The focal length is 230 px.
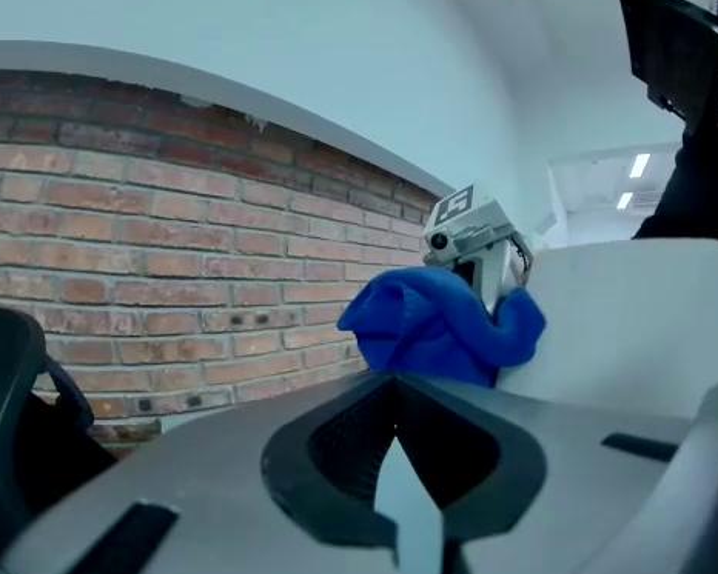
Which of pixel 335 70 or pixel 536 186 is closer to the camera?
pixel 335 70

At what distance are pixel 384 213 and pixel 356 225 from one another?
132 millimetres

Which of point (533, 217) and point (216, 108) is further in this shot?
point (533, 217)

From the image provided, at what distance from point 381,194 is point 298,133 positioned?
33.7 centimetres

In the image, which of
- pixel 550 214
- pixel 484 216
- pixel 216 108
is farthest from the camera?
pixel 550 214

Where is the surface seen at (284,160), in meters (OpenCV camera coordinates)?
(-0.200, -0.318, 0.537)

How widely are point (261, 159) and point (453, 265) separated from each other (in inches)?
20.78

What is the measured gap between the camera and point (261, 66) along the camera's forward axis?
0.337 m

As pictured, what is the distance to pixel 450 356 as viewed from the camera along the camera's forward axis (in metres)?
0.108

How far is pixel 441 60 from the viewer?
0.711 meters

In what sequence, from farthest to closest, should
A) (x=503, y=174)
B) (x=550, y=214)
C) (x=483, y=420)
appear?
(x=550, y=214), (x=503, y=174), (x=483, y=420)

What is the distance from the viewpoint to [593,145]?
107.5 cm

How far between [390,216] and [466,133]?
59.8 cm

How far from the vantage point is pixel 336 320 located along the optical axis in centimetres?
68.8

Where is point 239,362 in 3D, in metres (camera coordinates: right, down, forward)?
(-0.282, 0.181, 0.527)

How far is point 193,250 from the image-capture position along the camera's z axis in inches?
17.52

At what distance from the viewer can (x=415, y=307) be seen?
0.367 feet

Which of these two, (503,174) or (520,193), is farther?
(520,193)

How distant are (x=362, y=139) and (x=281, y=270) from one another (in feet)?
1.291

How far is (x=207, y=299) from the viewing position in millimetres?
474

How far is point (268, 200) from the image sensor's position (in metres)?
0.531

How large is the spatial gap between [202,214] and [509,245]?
55.5 cm

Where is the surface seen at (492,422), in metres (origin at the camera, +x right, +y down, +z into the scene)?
(0.040, 0.044, 0.062)
